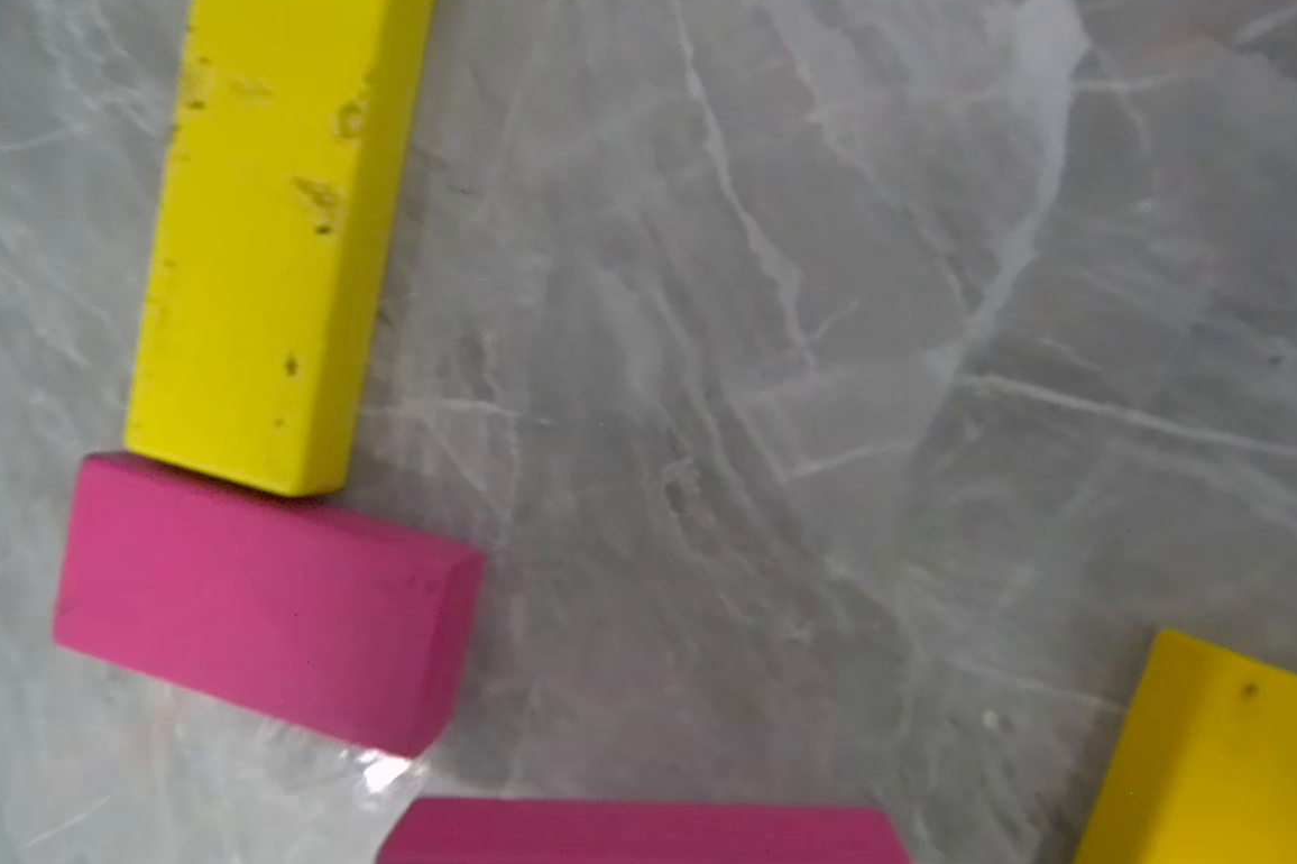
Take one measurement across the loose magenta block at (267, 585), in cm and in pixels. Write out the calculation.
True span ≈ 3.0 cm
Endpoints: (233, 704), (293, 499)
Span in the image = √((293 - 233)² + (704 - 499)²) = 214 px
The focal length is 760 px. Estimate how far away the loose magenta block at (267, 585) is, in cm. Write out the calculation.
Depth = focal length × true span / span in the image = 760 × 3.0 / 214 = 10.7 cm
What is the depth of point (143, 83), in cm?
12.2
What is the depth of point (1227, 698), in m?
0.09
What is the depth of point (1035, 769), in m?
0.11
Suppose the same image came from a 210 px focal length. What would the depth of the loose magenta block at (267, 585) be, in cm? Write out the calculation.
Depth = focal length × true span / span in the image = 210 × 3.0 / 214 = 2.9 cm
